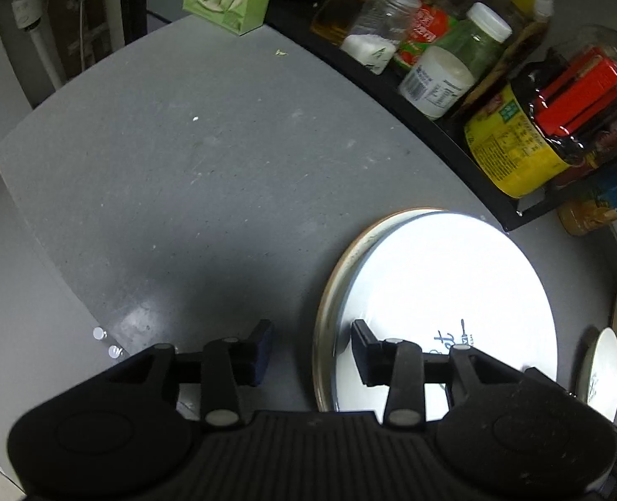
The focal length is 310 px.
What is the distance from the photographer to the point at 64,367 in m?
0.137

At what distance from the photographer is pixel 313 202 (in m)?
0.219

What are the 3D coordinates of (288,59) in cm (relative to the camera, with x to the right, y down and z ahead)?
(-2.0, -18.3, 26.0)

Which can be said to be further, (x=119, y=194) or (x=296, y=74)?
(x=296, y=74)

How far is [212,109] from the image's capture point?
219mm

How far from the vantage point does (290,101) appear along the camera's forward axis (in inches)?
9.55

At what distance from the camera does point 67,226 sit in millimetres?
161

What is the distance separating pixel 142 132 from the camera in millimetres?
196

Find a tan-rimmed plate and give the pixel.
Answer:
[329, 283]

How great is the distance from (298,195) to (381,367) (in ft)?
0.463

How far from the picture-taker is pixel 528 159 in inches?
8.27

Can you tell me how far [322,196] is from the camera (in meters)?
0.222

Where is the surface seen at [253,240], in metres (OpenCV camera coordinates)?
(-0.035, -0.006, 0.198)

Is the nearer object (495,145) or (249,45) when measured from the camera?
(495,145)

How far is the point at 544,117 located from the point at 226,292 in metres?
0.270

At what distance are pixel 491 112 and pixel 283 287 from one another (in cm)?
23.5

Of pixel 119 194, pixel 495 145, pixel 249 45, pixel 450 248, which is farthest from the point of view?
pixel 249 45
